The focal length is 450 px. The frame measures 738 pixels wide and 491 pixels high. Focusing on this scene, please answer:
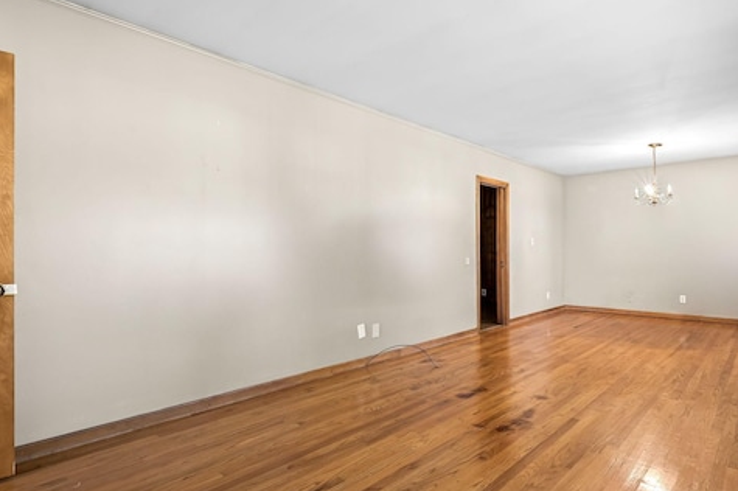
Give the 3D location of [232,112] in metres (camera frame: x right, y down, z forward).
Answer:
(-0.99, -0.96, 3.31)

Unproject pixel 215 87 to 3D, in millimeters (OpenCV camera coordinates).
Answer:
(-1079, -1103, 3223)

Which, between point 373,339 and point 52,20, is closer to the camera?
point 52,20

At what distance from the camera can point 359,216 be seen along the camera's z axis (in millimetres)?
4223

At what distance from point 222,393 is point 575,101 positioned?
390 cm

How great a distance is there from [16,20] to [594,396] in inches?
168

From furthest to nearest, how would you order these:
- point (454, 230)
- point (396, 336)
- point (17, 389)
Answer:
point (454, 230), point (396, 336), point (17, 389)

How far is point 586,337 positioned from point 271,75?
4685 millimetres

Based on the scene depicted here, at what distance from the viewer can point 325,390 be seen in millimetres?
3459

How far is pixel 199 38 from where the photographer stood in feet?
9.76

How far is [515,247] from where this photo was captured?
6717 mm

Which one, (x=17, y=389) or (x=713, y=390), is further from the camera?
(x=713, y=390)

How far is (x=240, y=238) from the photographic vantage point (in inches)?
130

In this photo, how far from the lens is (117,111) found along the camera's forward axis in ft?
9.01

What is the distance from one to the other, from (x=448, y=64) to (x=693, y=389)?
3124 millimetres

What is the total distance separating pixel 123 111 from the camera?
277cm

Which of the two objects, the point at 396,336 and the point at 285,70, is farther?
the point at 396,336

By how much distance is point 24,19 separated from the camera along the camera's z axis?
8.12ft

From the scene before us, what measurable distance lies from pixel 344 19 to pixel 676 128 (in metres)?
4.18

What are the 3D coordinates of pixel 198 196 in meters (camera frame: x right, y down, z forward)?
(-1.16, -0.33, 3.09)

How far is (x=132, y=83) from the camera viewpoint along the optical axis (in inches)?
111

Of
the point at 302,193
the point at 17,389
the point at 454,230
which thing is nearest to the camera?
the point at 17,389

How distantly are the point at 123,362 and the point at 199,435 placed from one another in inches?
25.1
